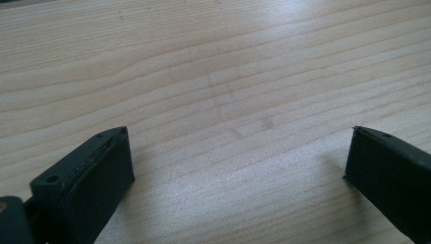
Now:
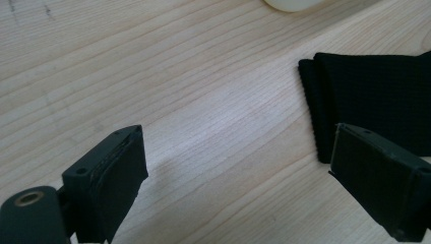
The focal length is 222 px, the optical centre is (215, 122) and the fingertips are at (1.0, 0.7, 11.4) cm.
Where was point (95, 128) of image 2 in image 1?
[262, 124]
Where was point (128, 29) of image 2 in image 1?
[299, 22]
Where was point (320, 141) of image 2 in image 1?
out of view
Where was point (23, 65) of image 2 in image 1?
[187, 41]
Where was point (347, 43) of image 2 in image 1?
out of view
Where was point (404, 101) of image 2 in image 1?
out of view
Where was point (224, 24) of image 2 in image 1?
[417, 32]
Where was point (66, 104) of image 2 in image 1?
[230, 89]
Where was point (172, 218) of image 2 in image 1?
out of view
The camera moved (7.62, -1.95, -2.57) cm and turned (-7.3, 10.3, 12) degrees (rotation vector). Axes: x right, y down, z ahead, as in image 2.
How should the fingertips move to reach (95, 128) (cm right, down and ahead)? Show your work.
Match in image 1: (262, 124)
Lens distortion: small
Without the rotation = (262, 124) rotated by (7.3, -10.3, -12) degrees = (218, 90)
Parallax in x = 218 - 95 = 123 px
Pixels from centre = 218 - 215 = 3 px
Depth = (focal length * move right - pixels from centre * move ahead) / parallax = (222 * 7.62 - 3 * (-2.57)) / 123 = (1691.64 - (-7.71)) / 123 = 1699.35 / 123 = 13.8 cm
Right of the camera = (x - centre x) * depth / focal length = (95 - 215) * 13.8 / 222 = -7.5 cm
Down from the camera = (y - centre y) * depth / focal length = (128 - 122) * 13.8 / 222 = 0.4 cm
Offset = (right, down, depth) - fingertips = (-7.5, 0.4, 13.8) - (1.0, 0.7, 11.4) = (-8.5, -0.3, 2.4) cm
Is that point where the fingertips would close? no
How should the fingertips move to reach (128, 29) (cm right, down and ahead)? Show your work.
Match in image 1: (299, 22)
Lens distortion: small
Without the rotation = (299, 22) rotated by (7.3, -10.3, -12) degrees = (235, -21)
Parallax in x = 235 - 128 = 107 px
Pixels from centre = 235 - 215 = 20 px
Depth = (focal length * move right - pixels from centre * move ahead) / parallax = (222 * 7.62 - 20 * (-2.57)) / 107 = (1691.64 - (-51.4)) / 107 = 1743.04 / 107 = 16.3 cm
Right of the camera = (x - centre x) * depth / focal length = (128 - 215) * 16.3 / 222 = -6.4 cm
Down from the camera = (y - centre y) * depth / focal length = (29 - 122) * 16.3 / 222 = -6.8 cm
Offset = (right, down, depth) - fingertips = (-6.4, -6.8, 16.3) - (1.0, 0.7, 11.4) = (-7.4, -7.5, 4.9) cm
Is that point where the fingertips would close? no
